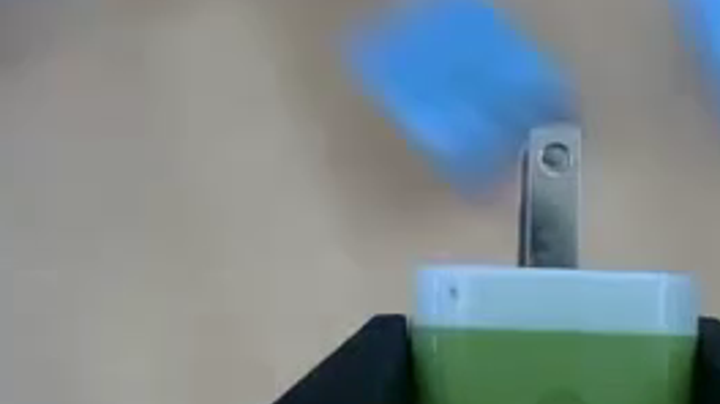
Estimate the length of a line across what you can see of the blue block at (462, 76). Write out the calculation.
Physical size ~ 4.8 cm
Endpoints: (402, 132), (518, 24)
Size in the image = sqrt((518 - 402)**2 + (132 - 24)**2) = 158 px
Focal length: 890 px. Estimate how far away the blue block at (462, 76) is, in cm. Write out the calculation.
Depth = focal length * physical size / size in the image = 890 * 4.8 / 158 = 27.0 cm
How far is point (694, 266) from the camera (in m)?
0.248
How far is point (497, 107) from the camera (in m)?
0.254
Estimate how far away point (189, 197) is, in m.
0.302
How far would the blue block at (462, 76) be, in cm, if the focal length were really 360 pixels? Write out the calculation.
Depth = focal length * physical size / size in the image = 360 * 4.8 / 158 = 10.9 cm
